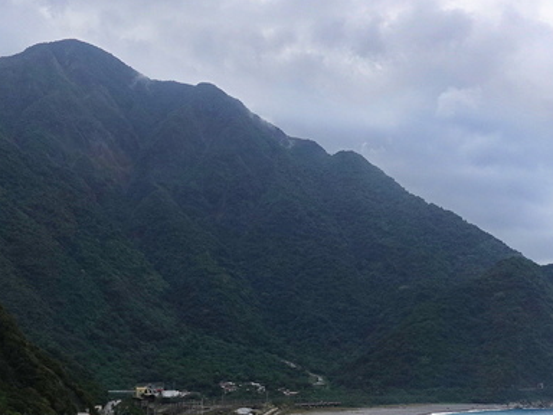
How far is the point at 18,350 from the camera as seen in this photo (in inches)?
2098

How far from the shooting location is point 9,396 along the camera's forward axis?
4634 cm

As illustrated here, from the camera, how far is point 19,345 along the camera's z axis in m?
54.0

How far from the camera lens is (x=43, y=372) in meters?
53.7

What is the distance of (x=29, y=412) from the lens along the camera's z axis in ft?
143

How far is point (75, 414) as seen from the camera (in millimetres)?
51706

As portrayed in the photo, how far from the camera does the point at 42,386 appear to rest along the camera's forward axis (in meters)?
52.1
